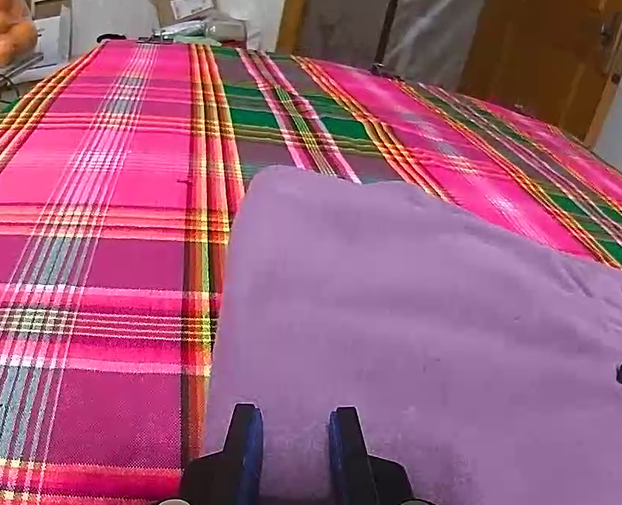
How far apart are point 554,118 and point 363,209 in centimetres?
127.8

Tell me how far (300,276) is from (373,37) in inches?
77.56

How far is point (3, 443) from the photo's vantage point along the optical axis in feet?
0.353

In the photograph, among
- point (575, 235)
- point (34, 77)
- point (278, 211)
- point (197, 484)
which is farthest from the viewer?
point (34, 77)

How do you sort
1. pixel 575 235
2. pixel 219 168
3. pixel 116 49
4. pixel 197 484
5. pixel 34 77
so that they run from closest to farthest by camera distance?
pixel 197 484
pixel 219 168
pixel 575 235
pixel 116 49
pixel 34 77

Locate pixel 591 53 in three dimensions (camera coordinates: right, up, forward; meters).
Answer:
(0.751, 0.553, 1.051)

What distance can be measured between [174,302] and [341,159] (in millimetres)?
193

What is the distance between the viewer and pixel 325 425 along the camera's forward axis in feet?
0.412

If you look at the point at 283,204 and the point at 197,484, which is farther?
the point at 283,204

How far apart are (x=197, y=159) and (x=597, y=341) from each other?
23.7 cm

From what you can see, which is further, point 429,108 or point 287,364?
point 429,108

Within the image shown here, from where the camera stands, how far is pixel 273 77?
50.2 cm

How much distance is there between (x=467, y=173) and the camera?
0.370 meters

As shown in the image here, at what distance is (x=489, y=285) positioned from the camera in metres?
0.185

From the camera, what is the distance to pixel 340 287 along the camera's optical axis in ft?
0.563

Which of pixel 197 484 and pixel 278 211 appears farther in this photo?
pixel 278 211

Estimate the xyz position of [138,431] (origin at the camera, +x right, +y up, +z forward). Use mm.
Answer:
(-50, -51, 124)

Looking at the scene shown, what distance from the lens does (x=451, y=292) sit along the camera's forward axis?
178mm

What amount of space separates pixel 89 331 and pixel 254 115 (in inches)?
10.34

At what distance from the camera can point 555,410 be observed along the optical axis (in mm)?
142

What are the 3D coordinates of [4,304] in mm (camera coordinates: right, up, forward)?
(-114, -17, 151)

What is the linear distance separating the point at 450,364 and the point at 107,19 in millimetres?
1781

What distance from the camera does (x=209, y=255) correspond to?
7.97 inches
